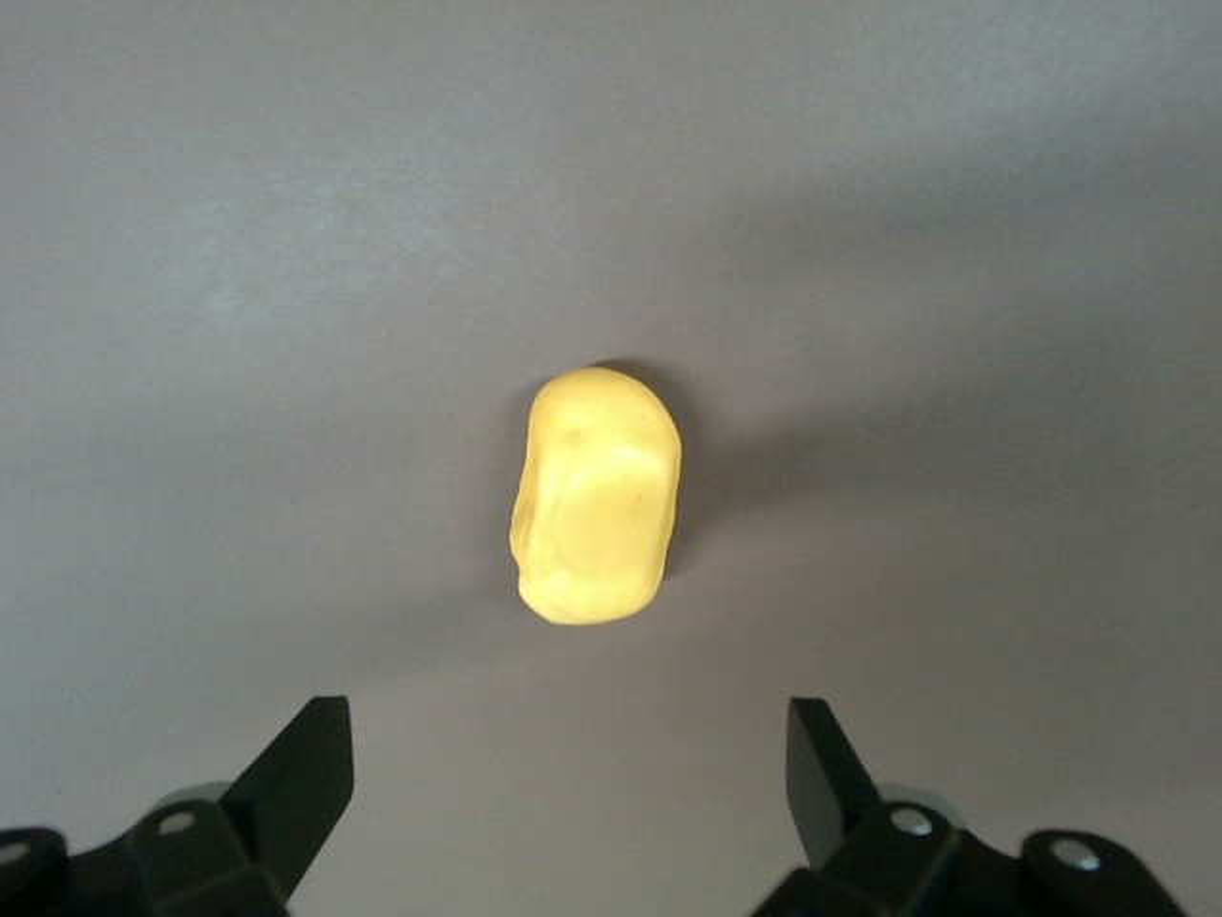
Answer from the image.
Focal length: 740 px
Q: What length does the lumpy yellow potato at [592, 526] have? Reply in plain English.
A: around 3.7 in
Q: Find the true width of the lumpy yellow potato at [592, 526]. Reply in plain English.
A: About 2.3 in across.
